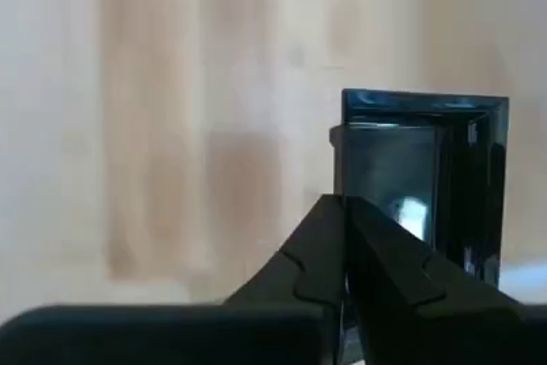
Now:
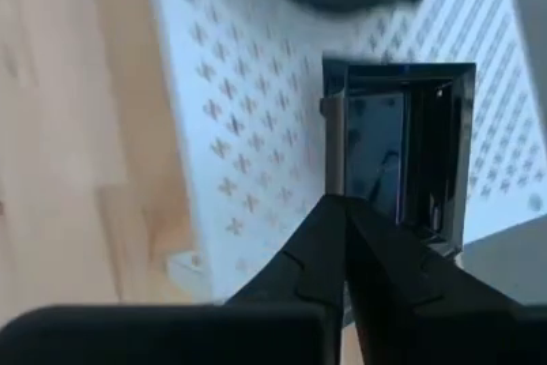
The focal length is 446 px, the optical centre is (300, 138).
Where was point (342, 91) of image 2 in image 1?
moved
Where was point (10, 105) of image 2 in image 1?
[331, 87]
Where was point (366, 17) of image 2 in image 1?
out of view
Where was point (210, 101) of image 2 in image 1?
out of view
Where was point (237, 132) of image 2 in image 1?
out of view
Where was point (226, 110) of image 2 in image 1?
out of view
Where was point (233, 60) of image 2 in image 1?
out of view
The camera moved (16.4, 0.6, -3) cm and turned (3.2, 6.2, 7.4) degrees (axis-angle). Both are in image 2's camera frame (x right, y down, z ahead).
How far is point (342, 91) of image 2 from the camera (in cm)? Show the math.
Same point in image 1: it moved, so can't triangulate
Depth by eye ≈ 19.3 cm
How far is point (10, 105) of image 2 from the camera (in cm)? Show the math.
Same point in image 1: (331, 87)
Lens distortion: small
With the camera's turn undone = (331, 87) rotated by (-3.2, -6.2, -7.4) degrees = (278, 112)
Disparity in x = 278 − 10 = 268 px
Pixels from centre = 278 − 300 = -22 px
Depth = (focal length × move right − pixels from centre × move ahead) ÷ disparity = (446 × 16.4 − (-22) × (-3)) ÷ 268 = (7314.4 − 66) ÷ 268 = 7248.4 ÷ 268 = 27.0 cm
